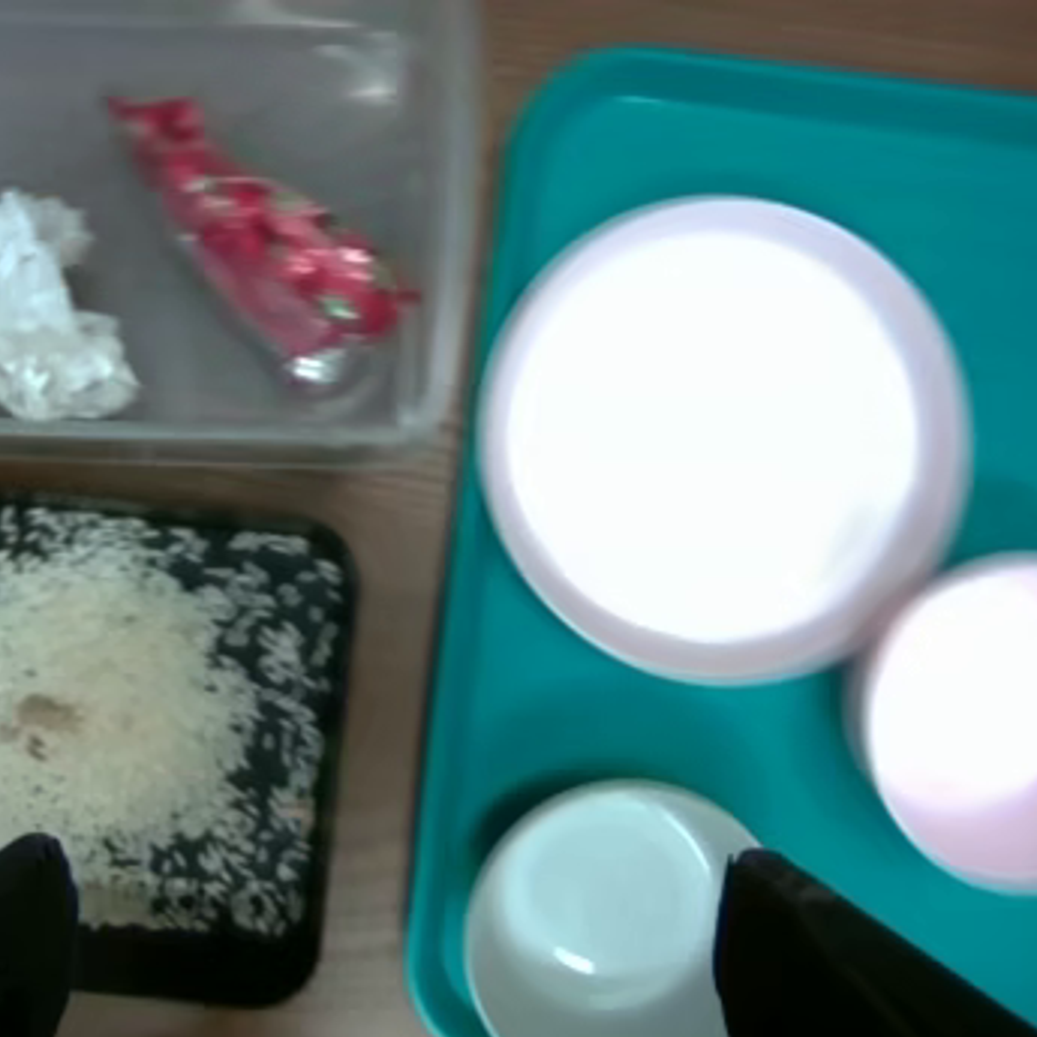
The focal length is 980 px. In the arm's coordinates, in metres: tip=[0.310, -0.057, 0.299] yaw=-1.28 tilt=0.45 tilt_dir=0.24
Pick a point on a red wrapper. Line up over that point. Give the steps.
Red wrapper: pixel (293, 269)
Going straight down, the gripper lands at: (377, 624)
Gap right in the picture ≈ -0.031 m
Gap up in the picture ≈ 0.130 m
Picture right, in the arm's axes = (cos(yaw), sin(yaw)) = (cos(-1.28), sin(-1.28)) = (0.287, -0.958)
Picture up, in the arm's axes = (-sin(yaw), cos(yaw)) = (0.958, 0.287)
Move = gap right · picture right + gap up · picture up = -0.031 · (0.287, -0.958) + 0.130 · (0.958, 0.287) = (0.116, 0.067) m
New position = tip + move = (0.310, -0.057) + (0.116, 0.067) = (0.426, 0.010) m
Length of the move = √(0.116² + 0.067²) = 0.134 m
Lined up before moving (within 0.02 m)? 0.134 ≥ 0.02, so no
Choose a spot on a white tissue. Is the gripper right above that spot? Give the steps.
White tissue: pixel (31, 347)
Going straight down, the gripper lands at: (377, 624)
Gap right in the picture ≈ -0.128 m
Gap up in the picture ≈ 0.103 m
Picture right, in the arm's axes = (cos(yaw), sin(yaw)) = (cos(-1.28), sin(-1.28)) = (0.287, -0.958)
Picture up, in the arm's axes = (-sin(yaw), cos(yaw)) = (0.958, 0.287)
Move = gap right · picture right + gap up · picture up = -0.128 · (0.287, -0.958) + 0.103 · (0.958, 0.287) = (0.062, 0.152) m
New position = tip + move = (0.310, -0.057) + (0.062, 0.152) = (0.372, 0.095) m
Length of the move = √(0.062² + 0.152²) = 0.164 m
Lined up (within 0.02 m)? 0.164 ≥ 0.02, so no
